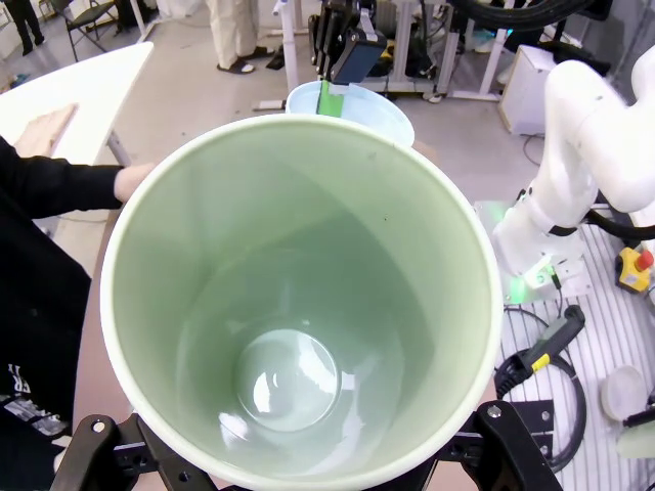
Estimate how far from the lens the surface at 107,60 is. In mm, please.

~928 mm

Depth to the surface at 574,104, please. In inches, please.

~15.8 in

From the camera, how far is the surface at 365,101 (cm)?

~32.8 cm

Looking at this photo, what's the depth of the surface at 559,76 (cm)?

~42.1 cm

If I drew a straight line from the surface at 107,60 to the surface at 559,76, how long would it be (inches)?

~46.9 in

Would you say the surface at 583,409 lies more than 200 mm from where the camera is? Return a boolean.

true

